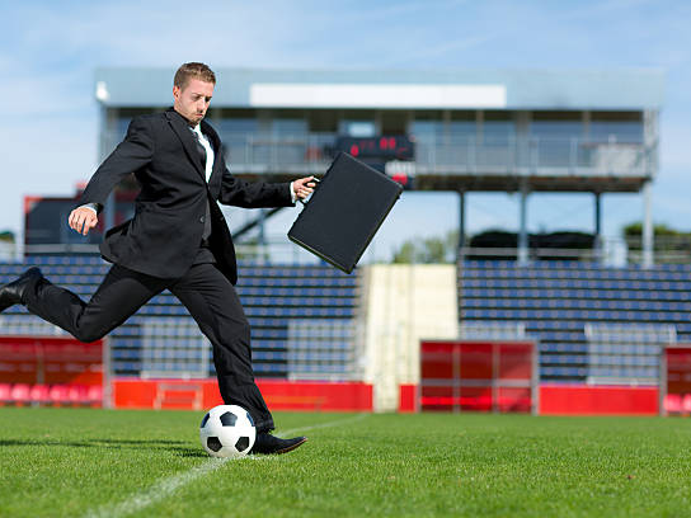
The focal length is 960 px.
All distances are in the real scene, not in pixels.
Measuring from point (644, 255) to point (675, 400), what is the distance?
953 centimetres

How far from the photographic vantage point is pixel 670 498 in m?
4.35

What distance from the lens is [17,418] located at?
14119 mm

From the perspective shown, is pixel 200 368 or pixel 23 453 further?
pixel 200 368

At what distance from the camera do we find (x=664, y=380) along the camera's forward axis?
21.9 metres

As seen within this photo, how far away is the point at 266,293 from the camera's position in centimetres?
2873

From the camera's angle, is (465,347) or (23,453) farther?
(465,347)

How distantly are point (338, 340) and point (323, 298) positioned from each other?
111 inches

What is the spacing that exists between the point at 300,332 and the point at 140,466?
2075 centimetres

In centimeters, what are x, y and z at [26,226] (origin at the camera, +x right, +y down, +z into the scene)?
(-1408, -143, 4196)

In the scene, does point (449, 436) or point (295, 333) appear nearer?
point (449, 436)

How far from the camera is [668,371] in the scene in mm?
22870

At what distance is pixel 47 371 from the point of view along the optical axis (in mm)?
23651

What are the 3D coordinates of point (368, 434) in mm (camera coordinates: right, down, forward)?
(236, 1765, 9589)

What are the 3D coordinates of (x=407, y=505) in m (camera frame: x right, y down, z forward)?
(0.25, 1.01, 3.91)

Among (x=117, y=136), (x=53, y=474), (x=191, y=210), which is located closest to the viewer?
(x=53, y=474)

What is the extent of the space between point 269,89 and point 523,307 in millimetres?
12799

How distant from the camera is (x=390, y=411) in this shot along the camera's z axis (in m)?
22.9

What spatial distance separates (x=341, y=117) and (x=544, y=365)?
13.5 meters

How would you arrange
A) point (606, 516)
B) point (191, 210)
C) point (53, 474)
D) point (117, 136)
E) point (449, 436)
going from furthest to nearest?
point (117, 136), point (449, 436), point (191, 210), point (53, 474), point (606, 516)

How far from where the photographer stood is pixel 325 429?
10873 mm

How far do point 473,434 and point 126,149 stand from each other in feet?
18.7

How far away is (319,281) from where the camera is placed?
29775 mm
